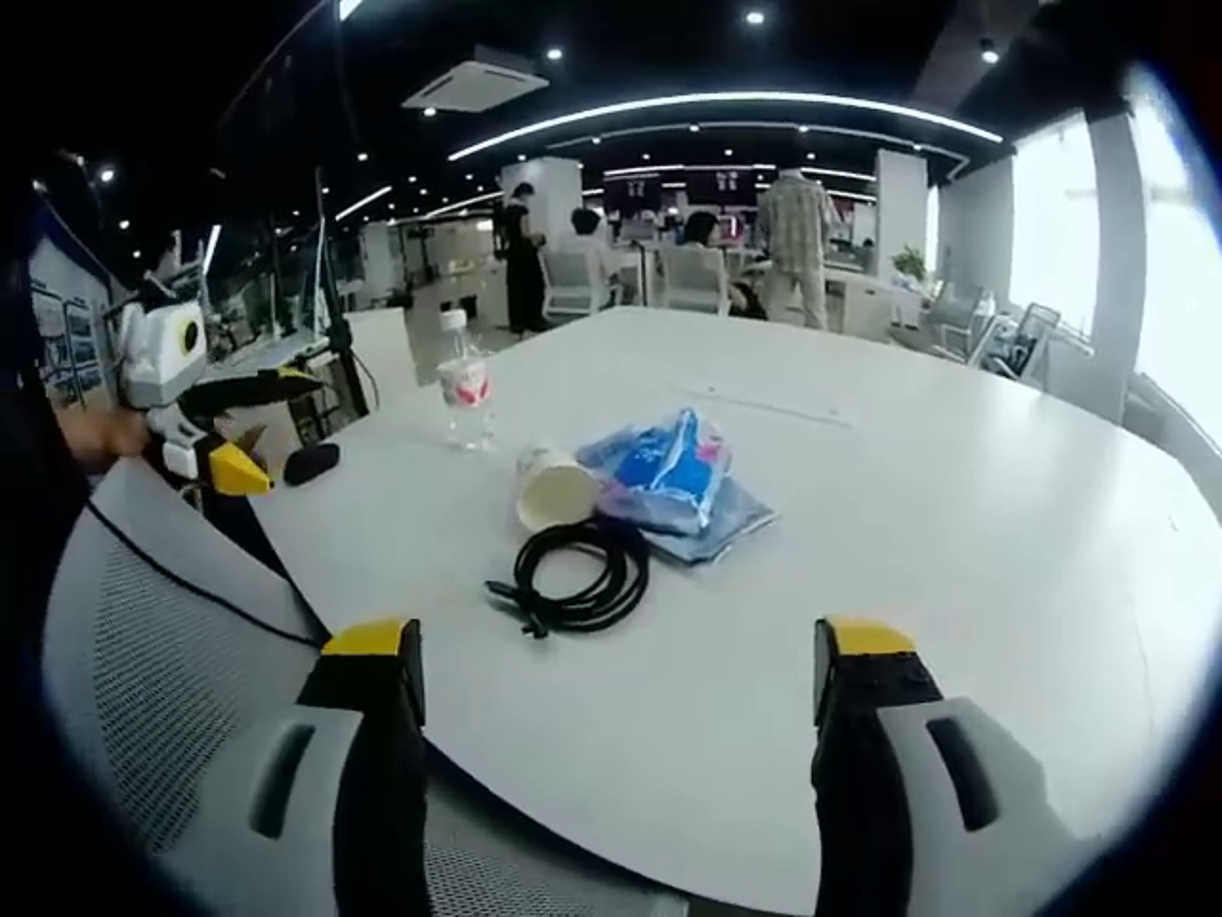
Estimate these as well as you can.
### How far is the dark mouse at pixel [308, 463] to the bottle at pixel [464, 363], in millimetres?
about 287mm

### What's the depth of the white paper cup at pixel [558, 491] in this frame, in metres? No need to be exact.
about 0.35m

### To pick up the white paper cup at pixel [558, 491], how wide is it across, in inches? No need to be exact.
about 3in

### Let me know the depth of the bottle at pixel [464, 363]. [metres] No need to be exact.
about 0.45m

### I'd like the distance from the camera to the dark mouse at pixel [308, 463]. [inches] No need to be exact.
about 18in

